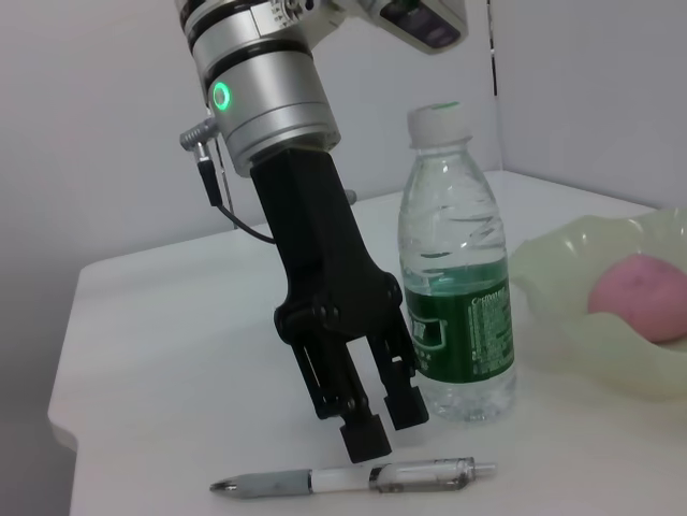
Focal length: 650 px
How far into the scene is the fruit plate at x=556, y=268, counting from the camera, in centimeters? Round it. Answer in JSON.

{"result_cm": 48}

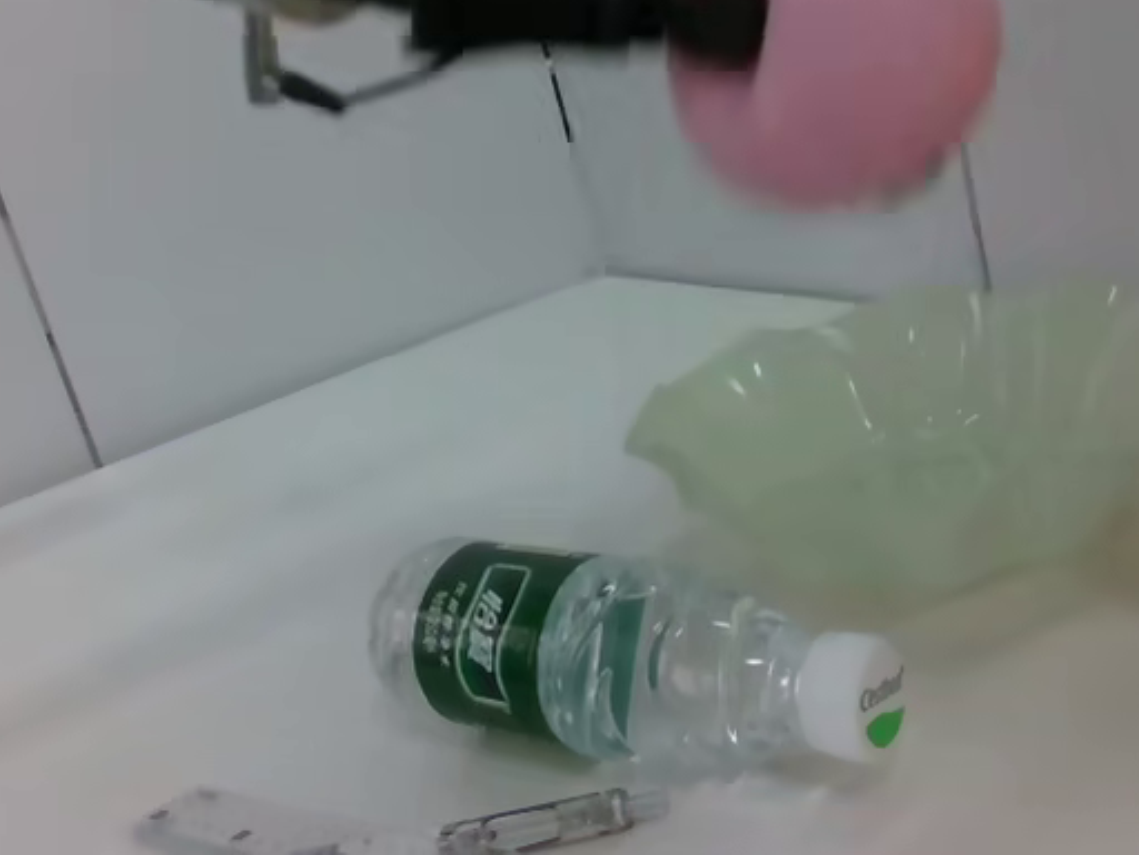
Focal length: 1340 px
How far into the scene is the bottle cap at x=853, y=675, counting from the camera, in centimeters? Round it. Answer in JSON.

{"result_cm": 35}

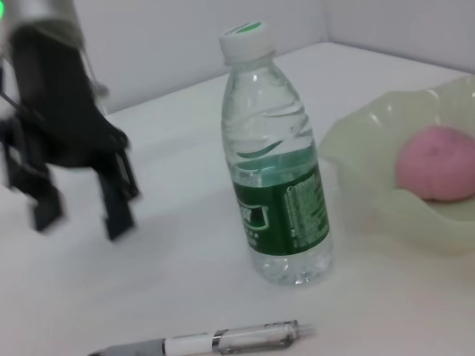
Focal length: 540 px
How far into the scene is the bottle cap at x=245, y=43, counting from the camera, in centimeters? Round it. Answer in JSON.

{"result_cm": 32}

